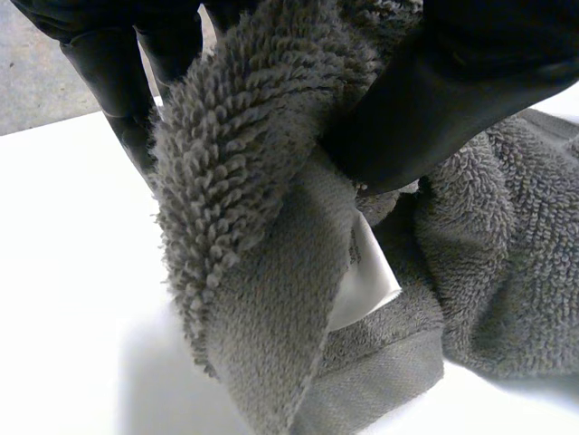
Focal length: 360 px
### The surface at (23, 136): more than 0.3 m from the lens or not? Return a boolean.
true

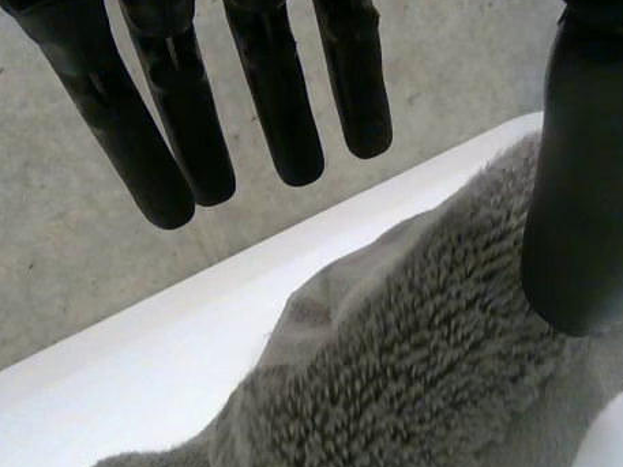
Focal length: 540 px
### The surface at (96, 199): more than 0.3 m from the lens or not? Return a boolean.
true

